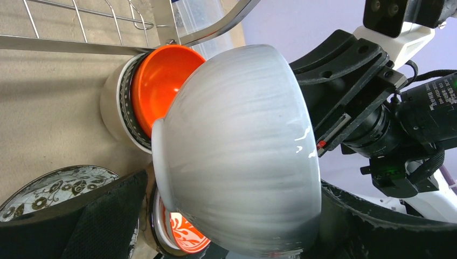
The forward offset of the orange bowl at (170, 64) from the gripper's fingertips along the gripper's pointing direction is 14.2 cm.
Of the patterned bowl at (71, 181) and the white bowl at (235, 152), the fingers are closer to the white bowl.
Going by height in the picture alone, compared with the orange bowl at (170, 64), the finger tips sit lower.
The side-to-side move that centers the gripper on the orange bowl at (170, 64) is 5.9 cm left.
